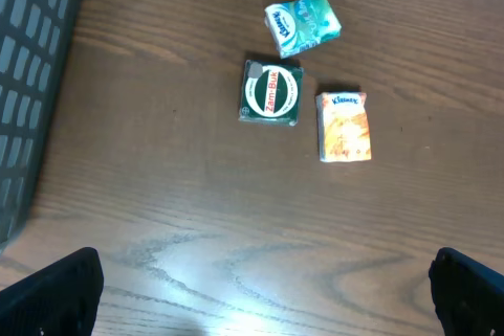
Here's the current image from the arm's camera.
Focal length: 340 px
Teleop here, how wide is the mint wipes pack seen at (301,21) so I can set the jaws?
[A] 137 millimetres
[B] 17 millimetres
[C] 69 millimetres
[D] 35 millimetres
[C] 69 millimetres
